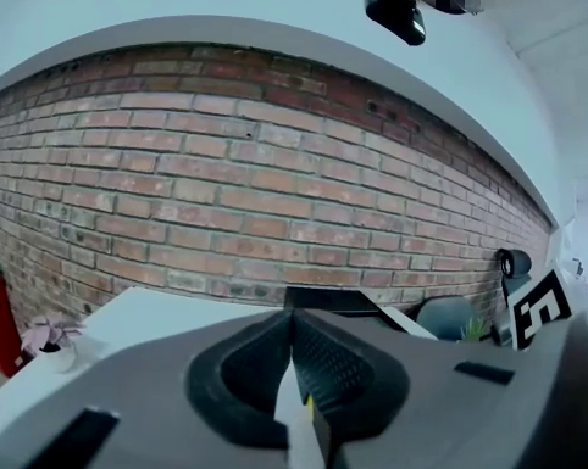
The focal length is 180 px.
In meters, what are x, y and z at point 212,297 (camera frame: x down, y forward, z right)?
(0.167, 0.444, -0.209)

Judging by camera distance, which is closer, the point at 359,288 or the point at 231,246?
the point at 231,246

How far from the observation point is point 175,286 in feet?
1.382

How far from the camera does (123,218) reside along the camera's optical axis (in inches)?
14.62

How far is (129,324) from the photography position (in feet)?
0.859

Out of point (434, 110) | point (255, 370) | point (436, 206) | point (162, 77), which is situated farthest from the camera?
point (436, 206)

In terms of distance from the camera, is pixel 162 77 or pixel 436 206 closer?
pixel 162 77

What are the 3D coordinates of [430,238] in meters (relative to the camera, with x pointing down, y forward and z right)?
(0.019, 0.564, 0.475)

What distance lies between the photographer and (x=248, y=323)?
0.298 ft

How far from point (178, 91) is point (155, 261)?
45.0 centimetres

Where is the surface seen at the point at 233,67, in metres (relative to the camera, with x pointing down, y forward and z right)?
(-0.447, 0.368, -0.160)

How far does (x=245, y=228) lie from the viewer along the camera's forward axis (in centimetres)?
43.9

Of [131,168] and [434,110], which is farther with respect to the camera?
[434,110]

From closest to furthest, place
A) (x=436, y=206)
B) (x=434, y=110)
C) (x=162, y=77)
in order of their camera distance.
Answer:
(x=162, y=77), (x=434, y=110), (x=436, y=206)

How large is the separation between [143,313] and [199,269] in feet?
0.543

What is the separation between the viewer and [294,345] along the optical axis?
10.5 centimetres

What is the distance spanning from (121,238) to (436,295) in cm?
106.5

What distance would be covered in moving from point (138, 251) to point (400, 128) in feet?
2.765

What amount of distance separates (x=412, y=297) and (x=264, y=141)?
0.697 meters

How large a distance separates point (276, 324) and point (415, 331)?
1.620 feet

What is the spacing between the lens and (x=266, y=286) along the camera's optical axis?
1.538ft

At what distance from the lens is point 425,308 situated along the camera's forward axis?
1.765ft

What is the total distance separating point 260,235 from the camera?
44.8 cm
